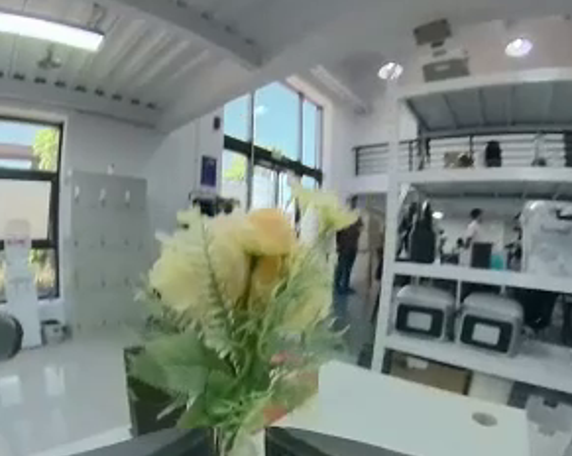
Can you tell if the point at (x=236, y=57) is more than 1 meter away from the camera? yes
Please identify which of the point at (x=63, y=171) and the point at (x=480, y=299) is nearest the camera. the point at (x=480, y=299)
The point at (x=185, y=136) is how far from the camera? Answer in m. 4.07 meters
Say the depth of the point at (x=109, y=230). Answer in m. 2.91 meters
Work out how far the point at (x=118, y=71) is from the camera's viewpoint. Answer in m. 2.68 meters
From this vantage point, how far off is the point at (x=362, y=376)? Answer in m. 0.70 meters
